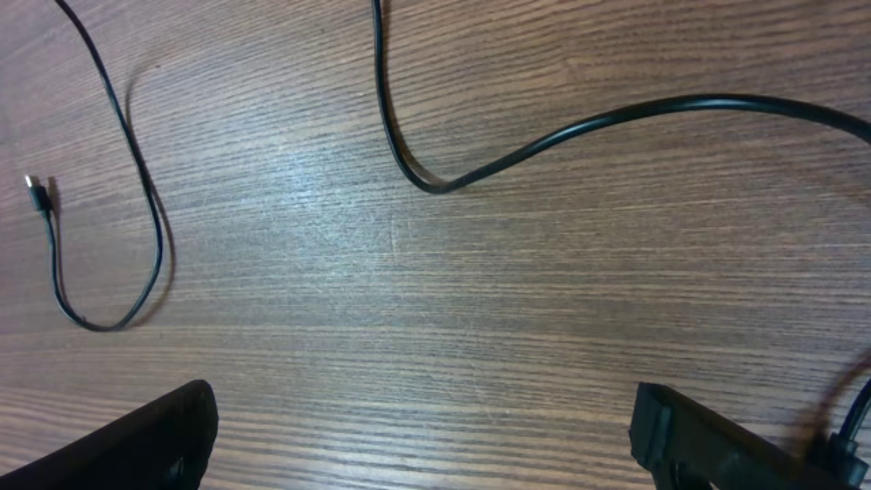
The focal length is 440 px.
fingertip-to-small plug at <37, 191> lateral offset:
25.7 cm to the left
the small plug at <37, 191> forward offset from the gripper tips along the approach axis:
19.8 cm
